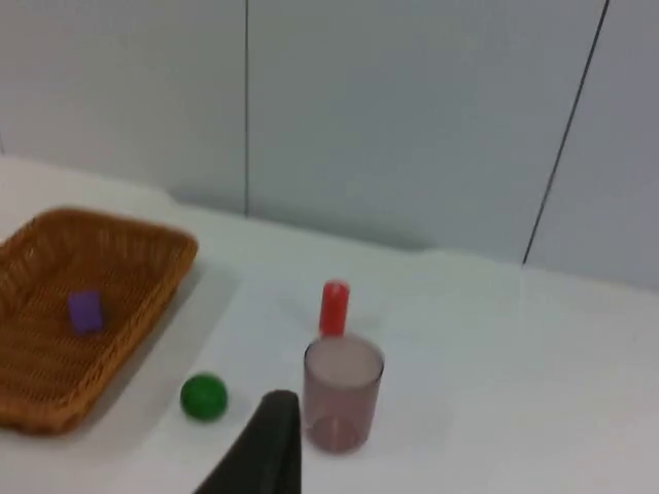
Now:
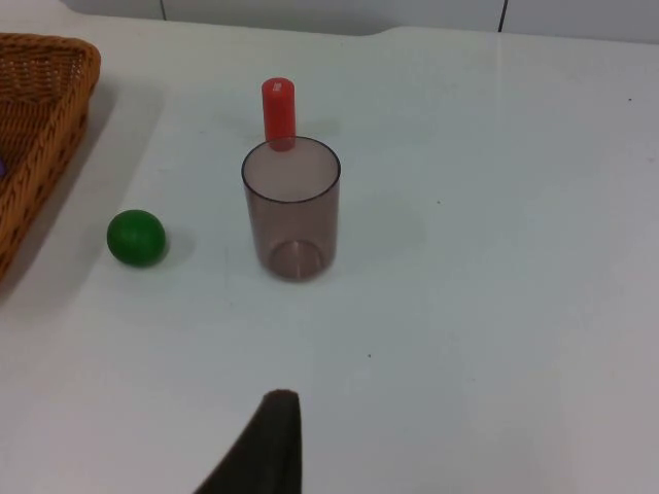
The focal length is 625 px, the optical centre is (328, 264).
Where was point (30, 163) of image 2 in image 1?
[132, 324]
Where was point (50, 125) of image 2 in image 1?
[152, 295]
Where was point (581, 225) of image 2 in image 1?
[583, 443]
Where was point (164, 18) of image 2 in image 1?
[246, 212]
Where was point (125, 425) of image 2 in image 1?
out of view
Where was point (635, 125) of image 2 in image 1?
[636, 360]
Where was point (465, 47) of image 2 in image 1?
[493, 273]
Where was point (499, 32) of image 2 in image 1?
[524, 264]
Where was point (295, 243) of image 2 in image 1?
[334, 420]
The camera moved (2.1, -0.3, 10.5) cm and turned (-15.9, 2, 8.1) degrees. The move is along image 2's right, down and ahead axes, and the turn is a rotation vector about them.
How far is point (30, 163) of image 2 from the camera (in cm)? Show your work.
In image 1: (132, 324)
Lens distortion: small
Corrected for the turn = (132, 324) rotated by (15.9, -2, -8.1) degrees = (105, 179)
Shift in x = 105 - 30 = 75 px
Pixels from centre = 105 - 328 = -223 px
Depth = (focal length * move right - pixels from centre * move ahead) / shift = (625 * 2.1 - (-223) * 10.5) / 75 = (1312.5 - (-2341.5)) / 75 = 3654 / 75 = 48.7 cm
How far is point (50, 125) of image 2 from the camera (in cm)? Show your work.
In image 1: (152, 295)
Lens distortion: small
Corrected for the turn = (152, 295) rotated by (15.9, -2, -8.1) degrees = (118, 146)
Shift in x = 118 - 50 = 68 px
Pixels from centre = 118 - 328 = -210 px
Depth = (focal length * move right - pixels from centre * move ahead) / shift = (625 * 2.1 - (-210) * 10.5) / 68 = (1312.5 - (-2205)) / 68 = 3517.5 / 68 = 51.7 cm
